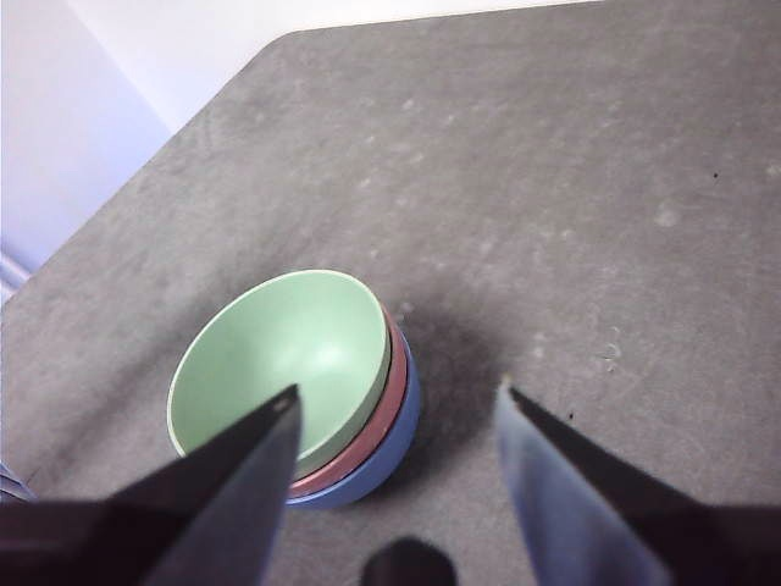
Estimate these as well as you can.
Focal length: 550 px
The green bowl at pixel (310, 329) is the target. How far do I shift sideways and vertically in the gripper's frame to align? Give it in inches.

left by 2.7 inches, then down by 4.2 inches

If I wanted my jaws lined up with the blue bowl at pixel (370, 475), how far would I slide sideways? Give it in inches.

left by 0.7 inches

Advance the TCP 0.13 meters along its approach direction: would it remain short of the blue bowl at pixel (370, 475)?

yes

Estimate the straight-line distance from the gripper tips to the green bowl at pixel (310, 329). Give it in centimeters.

~29.5 centimeters

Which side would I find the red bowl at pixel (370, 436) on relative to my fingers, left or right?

left

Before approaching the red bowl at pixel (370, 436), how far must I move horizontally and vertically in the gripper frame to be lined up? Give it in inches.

left by 0.7 inches, then down by 4.8 inches

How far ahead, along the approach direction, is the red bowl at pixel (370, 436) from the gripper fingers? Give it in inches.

~6.1 inches

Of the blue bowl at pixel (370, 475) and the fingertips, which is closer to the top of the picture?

the fingertips

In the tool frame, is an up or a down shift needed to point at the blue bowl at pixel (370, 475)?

down

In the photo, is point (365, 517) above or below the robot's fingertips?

below

